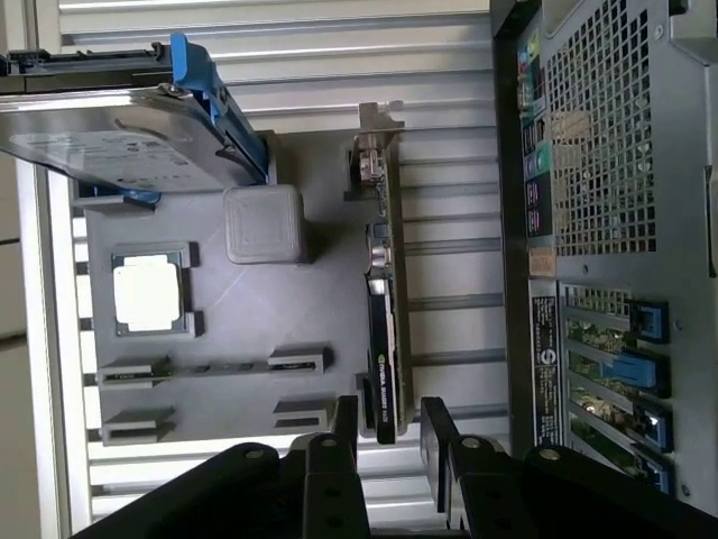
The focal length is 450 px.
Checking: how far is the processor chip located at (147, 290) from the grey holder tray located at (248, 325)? about 6.9 centimetres
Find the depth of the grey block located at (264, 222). about 16.6 centimetres
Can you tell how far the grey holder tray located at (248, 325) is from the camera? about 30.4 centimetres
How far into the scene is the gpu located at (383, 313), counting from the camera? about 23.1 centimetres
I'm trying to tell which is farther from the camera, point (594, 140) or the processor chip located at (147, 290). the processor chip located at (147, 290)
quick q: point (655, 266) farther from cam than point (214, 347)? no
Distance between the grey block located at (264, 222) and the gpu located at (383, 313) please about 9.0 centimetres
